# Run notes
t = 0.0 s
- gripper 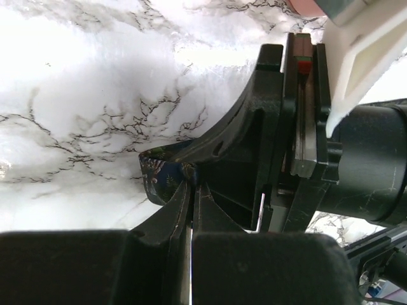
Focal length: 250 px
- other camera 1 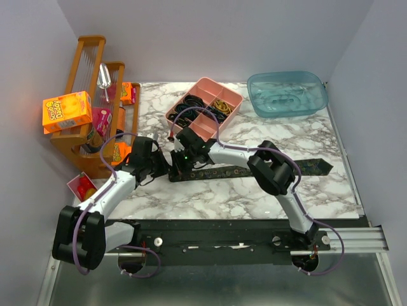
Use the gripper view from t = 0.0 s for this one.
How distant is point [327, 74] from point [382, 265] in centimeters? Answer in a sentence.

The real-world distance between point [382, 265] and point [327, 74] is approximately 54.4 cm.

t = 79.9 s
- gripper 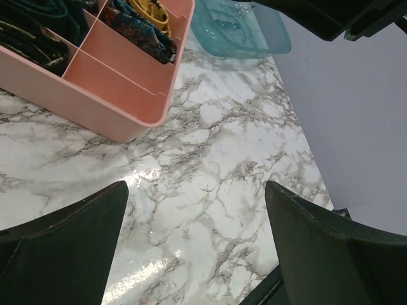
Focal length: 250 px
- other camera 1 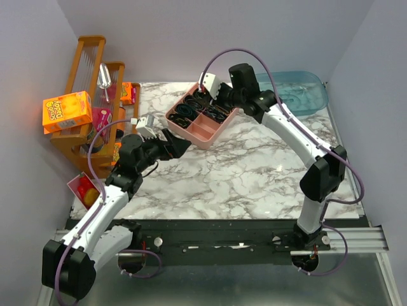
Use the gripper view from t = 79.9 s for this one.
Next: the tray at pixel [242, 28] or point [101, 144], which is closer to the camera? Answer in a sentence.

Weighing the tray at pixel [242, 28] against point [101, 144] for camera distance, the nearer is point [101, 144].

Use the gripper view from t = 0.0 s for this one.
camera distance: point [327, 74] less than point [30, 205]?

Yes

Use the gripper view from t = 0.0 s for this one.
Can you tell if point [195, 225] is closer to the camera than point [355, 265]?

Yes

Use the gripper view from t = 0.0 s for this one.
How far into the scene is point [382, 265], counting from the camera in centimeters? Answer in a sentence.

Point [382, 265] appears at a camera distance of 47.7 cm.

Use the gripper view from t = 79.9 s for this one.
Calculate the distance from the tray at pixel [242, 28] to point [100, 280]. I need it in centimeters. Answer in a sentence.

The 3D distance between the tray at pixel [242, 28] and point [100, 280] comes to 75.7 cm.

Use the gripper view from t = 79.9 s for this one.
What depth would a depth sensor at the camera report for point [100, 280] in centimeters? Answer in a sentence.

In camera coordinates, point [100, 280] has a depth of 11.3 cm.

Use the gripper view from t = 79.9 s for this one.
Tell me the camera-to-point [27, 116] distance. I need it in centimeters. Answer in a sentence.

The depth of point [27, 116] is 28.9 cm.

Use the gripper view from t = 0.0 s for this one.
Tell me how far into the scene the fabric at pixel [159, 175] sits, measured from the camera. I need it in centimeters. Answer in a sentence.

The camera sees the fabric at pixel [159, 175] at a depth of 16.2 cm.

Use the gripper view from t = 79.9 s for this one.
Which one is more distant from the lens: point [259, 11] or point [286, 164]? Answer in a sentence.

Comparing how far point [259, 11] and point [286, 164] are from the camera, the farther is point [259, 11].

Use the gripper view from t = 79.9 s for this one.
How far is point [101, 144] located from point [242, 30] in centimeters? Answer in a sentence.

Measured in 3D, the distance from point [101, 144] to point [242, 30] is 56.8 cm.

